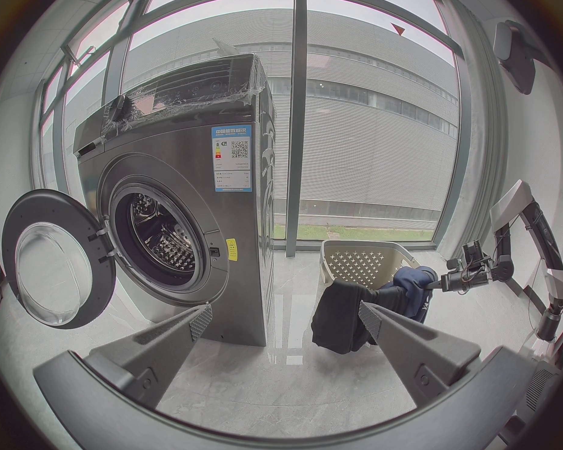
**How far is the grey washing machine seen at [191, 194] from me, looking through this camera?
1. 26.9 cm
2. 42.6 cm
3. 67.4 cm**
1.

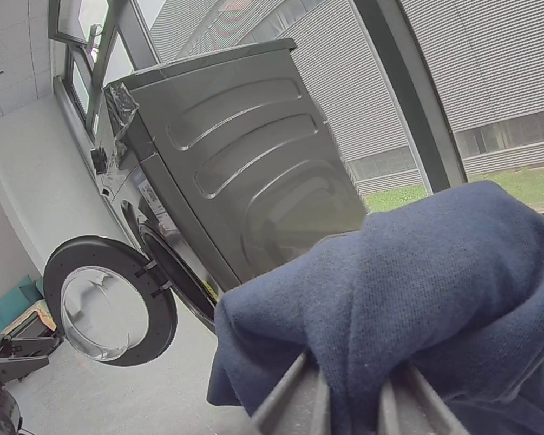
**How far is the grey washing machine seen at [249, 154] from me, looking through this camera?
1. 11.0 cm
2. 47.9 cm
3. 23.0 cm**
2.

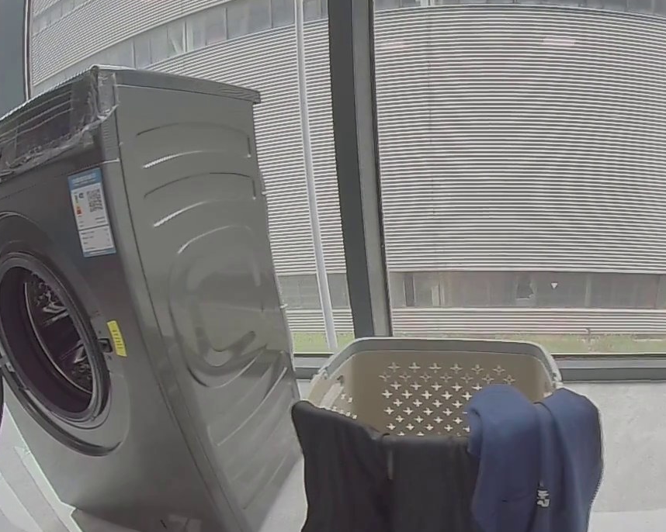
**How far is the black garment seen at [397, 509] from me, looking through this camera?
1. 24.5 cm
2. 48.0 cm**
2.

